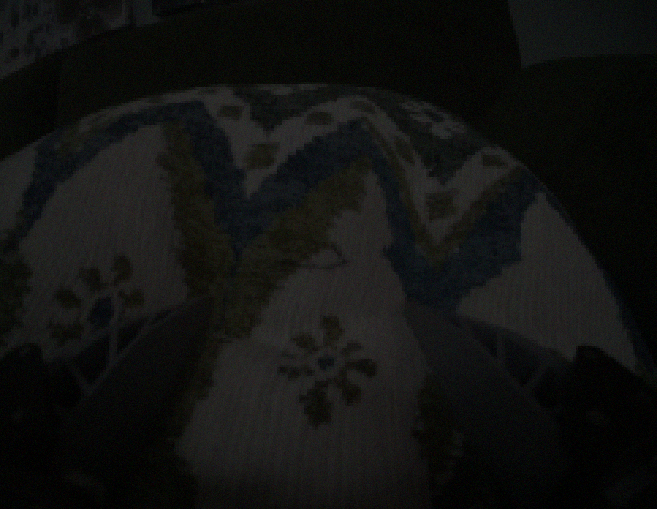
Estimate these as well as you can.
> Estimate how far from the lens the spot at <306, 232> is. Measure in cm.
10.5 centimeters
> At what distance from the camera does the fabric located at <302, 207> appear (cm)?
10.6 centimeters
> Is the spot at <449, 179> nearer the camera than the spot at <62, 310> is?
No
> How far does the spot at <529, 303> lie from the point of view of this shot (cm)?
9.8 centimeters
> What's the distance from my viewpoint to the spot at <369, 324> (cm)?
10.0 centimeters
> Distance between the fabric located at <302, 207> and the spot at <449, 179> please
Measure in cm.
6.3 centimeters
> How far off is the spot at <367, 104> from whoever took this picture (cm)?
13.1 centimeters
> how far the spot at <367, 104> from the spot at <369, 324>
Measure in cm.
9.7 centimeters
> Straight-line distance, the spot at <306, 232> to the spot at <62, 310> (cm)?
8.6 centimeters
